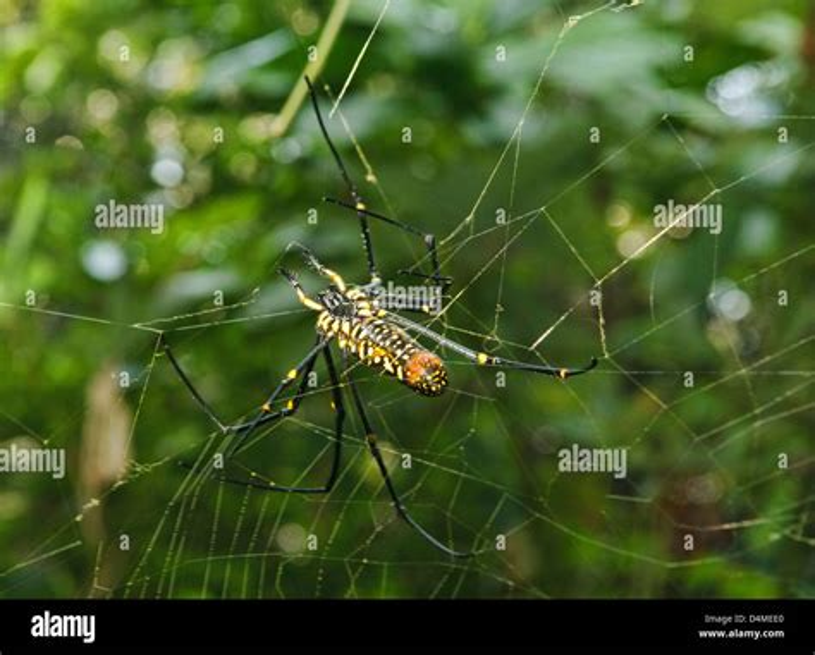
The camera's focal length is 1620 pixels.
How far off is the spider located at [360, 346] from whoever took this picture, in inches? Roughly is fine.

18 in

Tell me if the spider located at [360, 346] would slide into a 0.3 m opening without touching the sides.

yes

